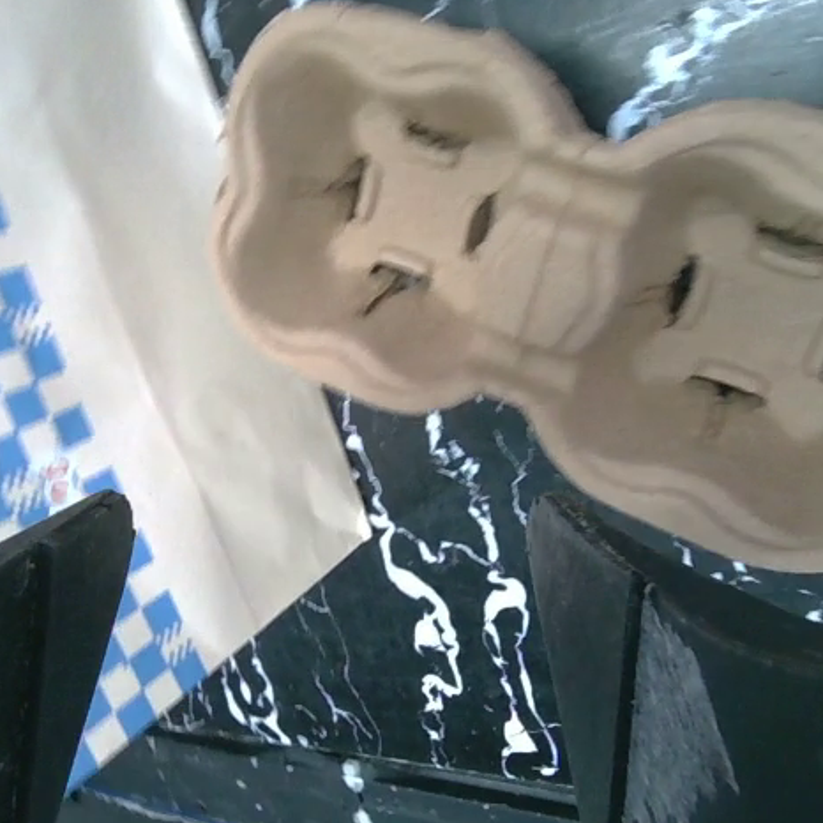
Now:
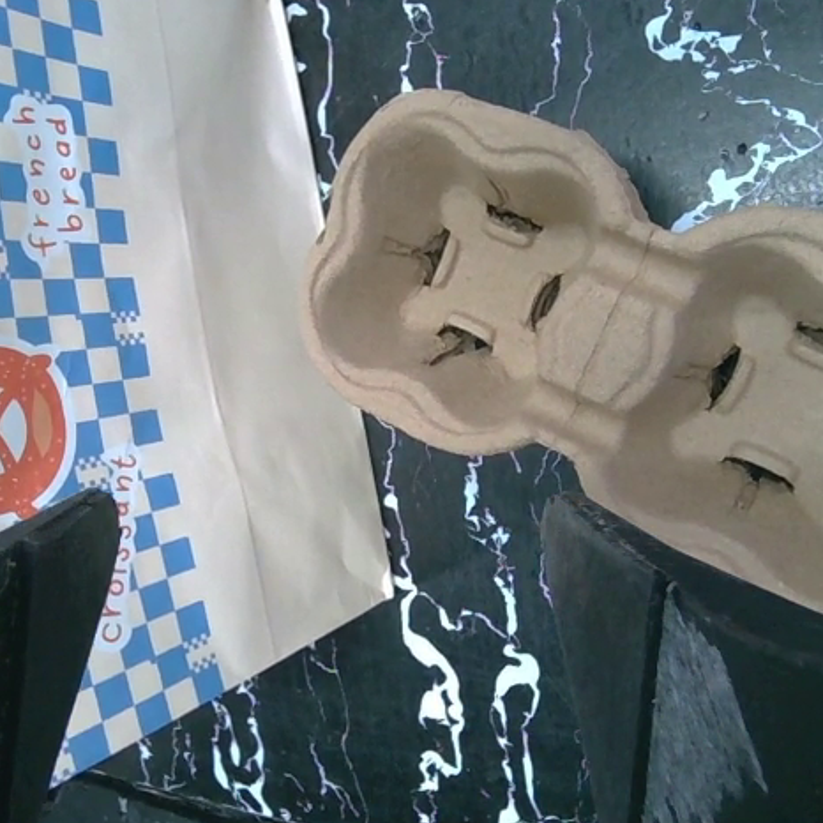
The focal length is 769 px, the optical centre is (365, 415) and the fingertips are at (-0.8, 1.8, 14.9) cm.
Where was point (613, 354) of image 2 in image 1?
[555, 294]
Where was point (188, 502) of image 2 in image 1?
[133, 494]
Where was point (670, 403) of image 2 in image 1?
[624, 331]
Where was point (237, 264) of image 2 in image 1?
[142, 221]
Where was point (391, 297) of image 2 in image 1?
[313, 240]
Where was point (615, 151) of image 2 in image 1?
[539, 39]
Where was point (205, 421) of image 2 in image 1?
[137, 404]
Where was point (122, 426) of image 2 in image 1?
[46, 431]
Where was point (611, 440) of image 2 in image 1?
[565, 382]
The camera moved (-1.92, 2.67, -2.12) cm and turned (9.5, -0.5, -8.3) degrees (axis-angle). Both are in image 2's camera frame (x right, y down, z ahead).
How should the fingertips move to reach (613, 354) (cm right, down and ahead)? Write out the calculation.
Same point in image 1: (555, 294)
Lens distortion: small
Without the rotation = (555, 294) rotated by (-9.5, 0.5, 8.3) degrees = (567, 451)
Shift in y = 451 - 354 = 97 px
Pixels from centre = 451 - 415 = 36 px
Depth = (focal length · move down - pixels from centre · move ahead) / shift = (769 · 2.67 - 36 · (-2.12)) / 97 = (2053.23 - (-76.32)) / 97 = 2129.55 / 97 = 22.0 cm
Right of the camera = (x - centre x) · depth / focal length = (613 - 365) · 22.0 / 769 = 7.1 cm
Down from the camera = (y - centre y) · depth / focal length = (354 - 415) · 22.0 / 769 = -1.7 cm
Offset = (right, down, depth) - fingertips = (7.1, -1.7, 22.0) - (-0.8, 1.8, 14.9) = (7.9, -3.5, 7.1) cm
Would closing now pinch that exact spot? no
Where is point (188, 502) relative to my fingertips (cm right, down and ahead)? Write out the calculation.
Same point in image 1: (133, 494)
Lens distortion: small
Without the rotation = (133, 494) rotated by (-9.5, 0.5, 8.3) degrees = (115, 590)
Shift in y = 590 - 502 = 88 px
Pixels from centre = 590 - 415 = 175 px
Depth = (focal length · move down - pixels from centre · move ahead) / shift = (769 · 2.67 - 175 · (-2.12)) / 88 = (2053.23 - (-371)) / 88 = 2424.23 / 88 = 27.5 cm
Right of the camera = (x - centre x) · depth / focal length = (188 - 365) · 27.5 / 769 = -6.3 cm
Down from the camera = (y - centre y) · depth / focal length = (502 - 415) · 27.5 / 769 = 3.1 cm
Offset = (right, down, depth) - fingertips = (-6.3, 3.1, 27.5) - (-0.8, 1.8, 14.9) = (-5.5, 1.3, 12.6) cm
Would closing now pinch that exact spot? no
